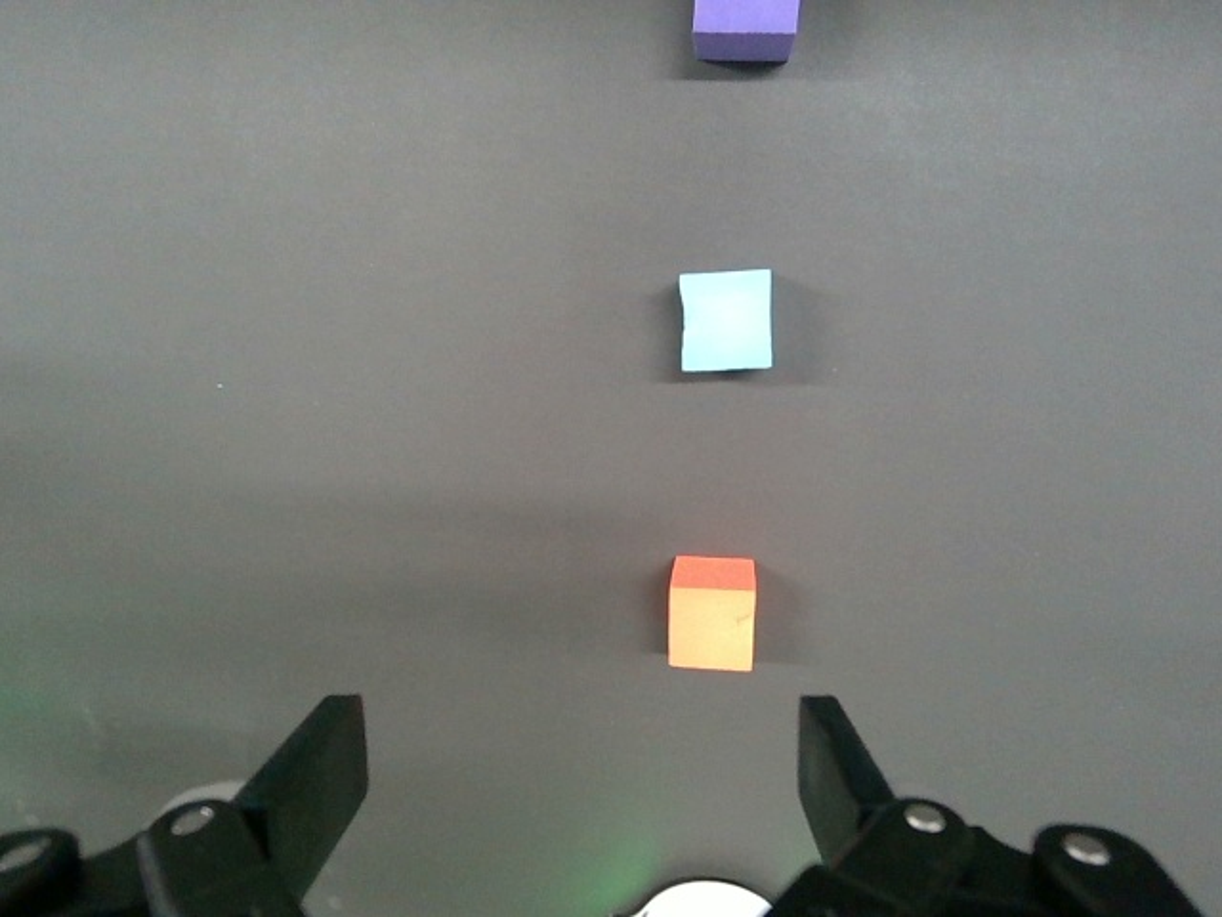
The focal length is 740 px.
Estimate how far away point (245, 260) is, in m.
0.57
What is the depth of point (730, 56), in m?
0.48
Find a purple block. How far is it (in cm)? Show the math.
Location: (745, 29)
Opposite edges: (692, 32), (797, 32)
Size in the image = 797 - 692 = 105 px
Physical size ≈ 6.1 cm
Distance = focal length · physical size / size in the image = 740 · 6.1 / 105 = 43.0 cm
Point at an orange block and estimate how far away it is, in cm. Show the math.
Location: (715, 616)
Opposite edges: (709, 669), (713, 556)
Size in the image = √((713 - 709)² + (669 - 556)²) = 113 px
Physical size ≈ 8.4 cm
Distance = focal length · physical size / size in the image = 740 · 8.4 / 113 = 55.0 cm
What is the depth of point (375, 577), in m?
0.62
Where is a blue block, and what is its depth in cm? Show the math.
Location: (726, 319)
Opposite edges: (725, 272), (727, 371)
Size in the image = √((727 - 725)² + (371 - 272)²) = 99 px
Physical size ≈ 6.6 cm
Distance = focal length · physical size / size in the image = 740 · 6.6 / 99 = 49.3 cm
